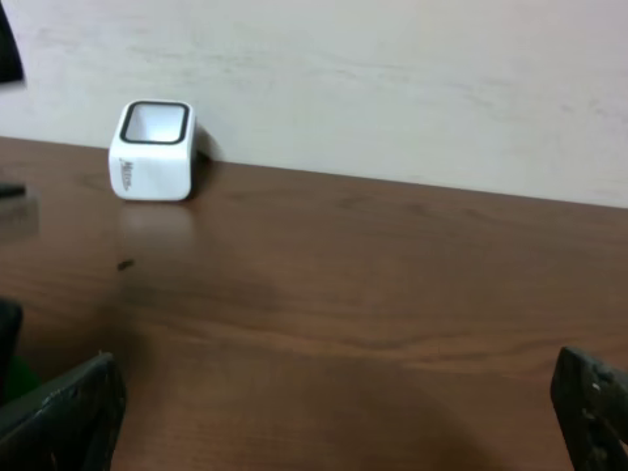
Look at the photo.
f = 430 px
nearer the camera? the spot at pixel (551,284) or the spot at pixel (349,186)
The spot at pixel (551,284).
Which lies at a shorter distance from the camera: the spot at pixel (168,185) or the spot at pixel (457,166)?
The spot at pixel (168,185).
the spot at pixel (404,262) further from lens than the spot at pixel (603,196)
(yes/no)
No.
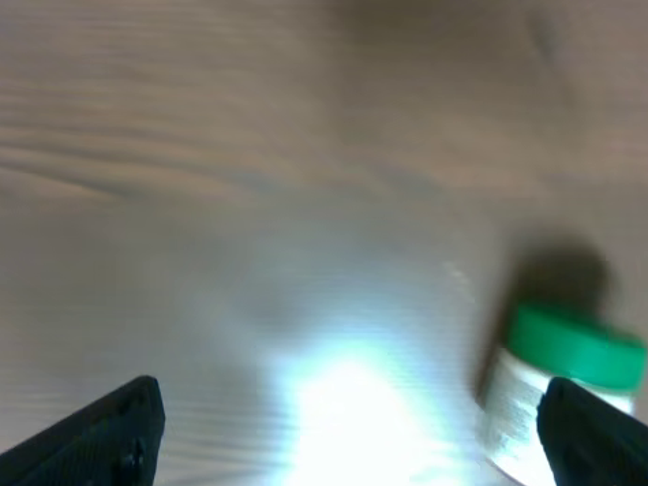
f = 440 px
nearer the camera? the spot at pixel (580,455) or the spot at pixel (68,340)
The spot at pixel (580,455).
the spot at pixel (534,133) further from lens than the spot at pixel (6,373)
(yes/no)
No.
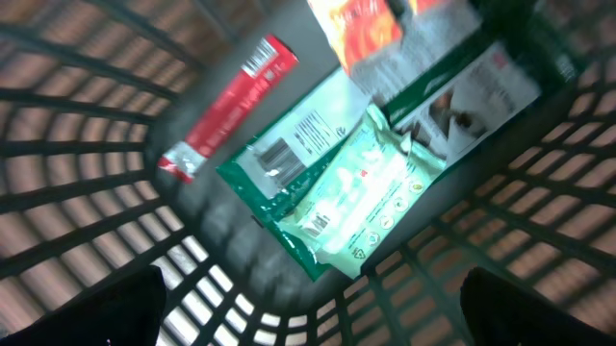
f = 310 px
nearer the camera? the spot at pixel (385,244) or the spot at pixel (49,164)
The spot at pixel (49,164).
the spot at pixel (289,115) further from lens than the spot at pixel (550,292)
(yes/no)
Yes.
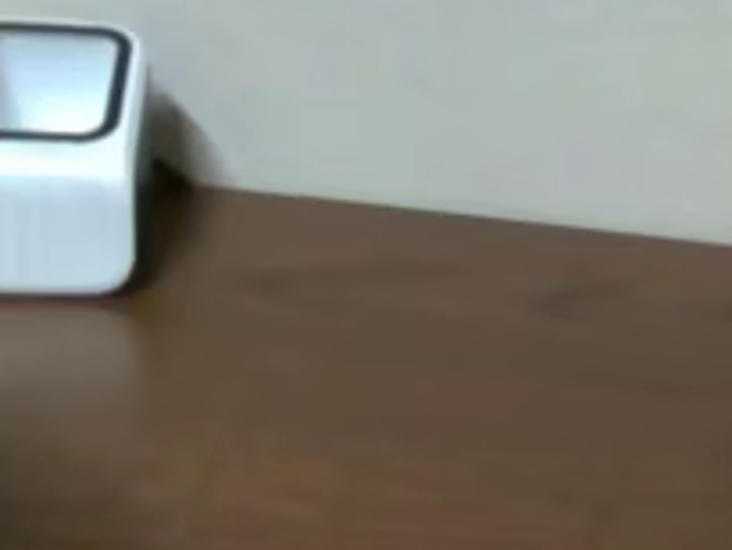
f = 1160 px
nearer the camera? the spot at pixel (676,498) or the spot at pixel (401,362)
The spot at pixel (676,498).
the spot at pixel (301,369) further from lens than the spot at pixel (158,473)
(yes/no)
Yes.
